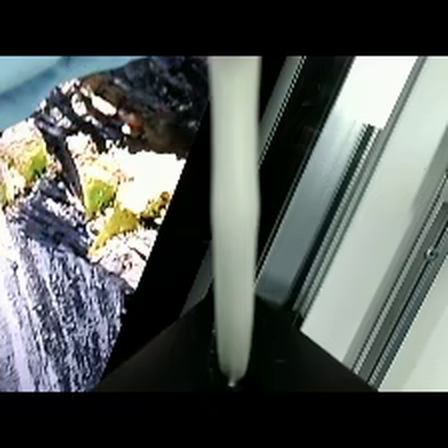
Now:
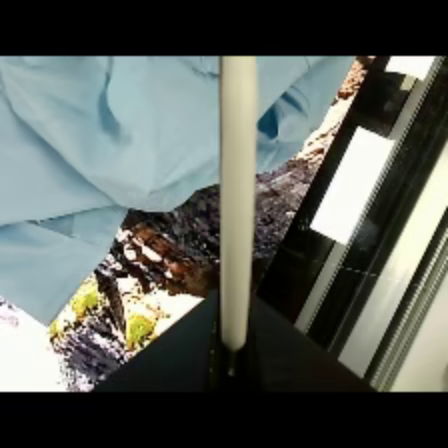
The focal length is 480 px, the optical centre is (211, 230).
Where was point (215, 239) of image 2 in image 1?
[177, 80]
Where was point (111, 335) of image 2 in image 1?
[65, 200]
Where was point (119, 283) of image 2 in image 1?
[69, 142]
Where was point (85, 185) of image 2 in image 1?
out of view
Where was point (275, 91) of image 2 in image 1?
out of view
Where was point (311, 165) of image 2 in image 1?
out of view
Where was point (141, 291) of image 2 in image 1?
[95, 150]
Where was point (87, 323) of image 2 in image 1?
[37, 188]
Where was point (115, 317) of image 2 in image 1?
[70, 182]
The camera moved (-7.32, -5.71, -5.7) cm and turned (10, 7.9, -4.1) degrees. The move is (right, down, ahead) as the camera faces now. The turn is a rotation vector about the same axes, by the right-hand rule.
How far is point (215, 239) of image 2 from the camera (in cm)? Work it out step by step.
In image 1: (177, 80)
Lens distortion: small
Without the rotation = (177, 80) rotated by (-10, -7.9, 4.1) degrees = (120, 162)
Disparity in x = 120 − 215 = -95 px
Pixels from centre = 120 − 211 = -91 px
Depth = (focal length × move right − pixels from centre × move ahead) / disparity = (480 × (-7.32) − (-91) × (-5.7)) / (-95) = (-3513.6 − 518.7) / (-95) = -4032.3 / (-95) = 42.4 cm
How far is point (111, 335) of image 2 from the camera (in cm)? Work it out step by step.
In image 1: (65, 200)
Lens distortion: small
Without the rotation = (65, 200) rotated by (-10, -7.9, 4.1) degrees = (-12, 271)
Disparity in x = -12 − 111 = -123 px
Pixels from centre = -12 − 211 = -223 px
Depth = (focal length × move right − pixels from centre × move ahead) / disparity = (480 × (-7.32) − (-223) × (-5.7)) / (-123) = (-3513.6 − 1271.1) / (-123) = -4784.7 / (-123) = 38.9 cm
